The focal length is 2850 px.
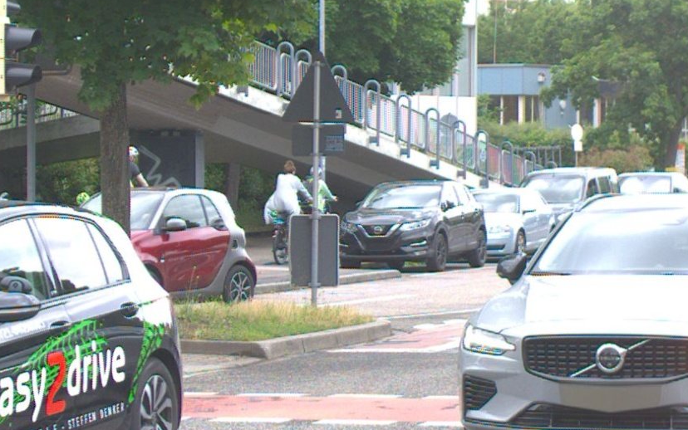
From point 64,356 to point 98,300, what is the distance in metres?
1.02

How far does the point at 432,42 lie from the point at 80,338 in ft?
180

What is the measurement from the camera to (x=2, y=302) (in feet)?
41.8

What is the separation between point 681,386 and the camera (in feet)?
47.4

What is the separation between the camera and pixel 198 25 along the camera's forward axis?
2506 cm

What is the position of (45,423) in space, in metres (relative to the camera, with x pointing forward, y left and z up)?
(12.85, 1.35, -0.94)

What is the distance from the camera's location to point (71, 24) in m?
25.2

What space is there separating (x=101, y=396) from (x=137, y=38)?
40.1 feet

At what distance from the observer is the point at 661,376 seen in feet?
47.3

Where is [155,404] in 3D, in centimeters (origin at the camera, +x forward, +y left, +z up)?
(1416, 94, -94)

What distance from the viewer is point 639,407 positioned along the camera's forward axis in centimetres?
1447

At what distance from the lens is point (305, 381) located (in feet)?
72.4

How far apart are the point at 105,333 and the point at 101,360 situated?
9.1 inches

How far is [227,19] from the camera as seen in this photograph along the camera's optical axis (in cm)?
2515

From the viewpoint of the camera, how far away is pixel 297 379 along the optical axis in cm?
2252

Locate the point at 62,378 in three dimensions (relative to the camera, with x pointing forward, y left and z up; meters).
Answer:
(13.03, 1.29, -0.75)
